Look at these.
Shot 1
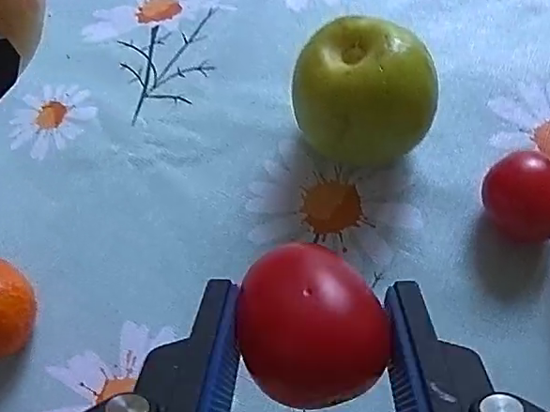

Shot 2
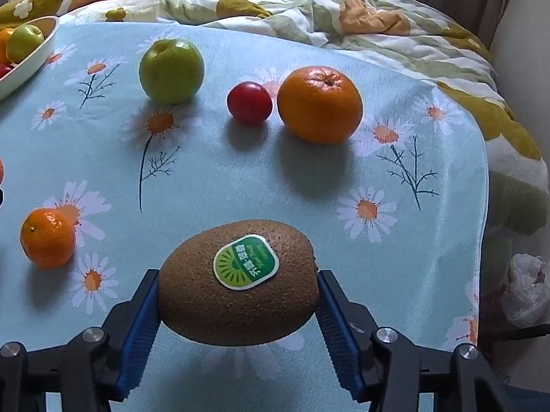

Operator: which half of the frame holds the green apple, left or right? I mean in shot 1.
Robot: right
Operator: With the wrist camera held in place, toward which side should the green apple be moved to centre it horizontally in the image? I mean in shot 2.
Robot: right
